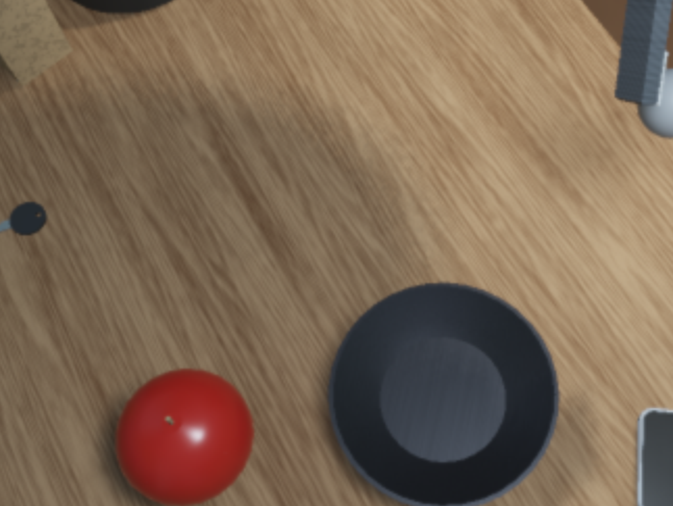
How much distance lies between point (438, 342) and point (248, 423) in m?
0.141

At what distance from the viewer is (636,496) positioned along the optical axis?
59.4cm

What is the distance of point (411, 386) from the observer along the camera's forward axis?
632 mm

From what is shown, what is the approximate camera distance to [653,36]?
0.478m

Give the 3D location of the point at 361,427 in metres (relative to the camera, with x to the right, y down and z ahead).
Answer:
(0.017, 0.113, 0.614)

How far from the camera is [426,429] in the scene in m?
0.620

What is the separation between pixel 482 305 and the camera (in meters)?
0.634

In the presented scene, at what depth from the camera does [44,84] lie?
0.749 m

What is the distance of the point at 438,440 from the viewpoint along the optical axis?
617 millimetres

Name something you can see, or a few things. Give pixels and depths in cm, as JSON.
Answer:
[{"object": "key", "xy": [19, 221], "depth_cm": 70.0}, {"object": "plate", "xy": [442, 396], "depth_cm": 62.7}]

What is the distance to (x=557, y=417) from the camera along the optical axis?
597 mm

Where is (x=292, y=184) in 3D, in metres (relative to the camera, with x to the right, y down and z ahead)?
(-0.032, -0.051, 0.701)
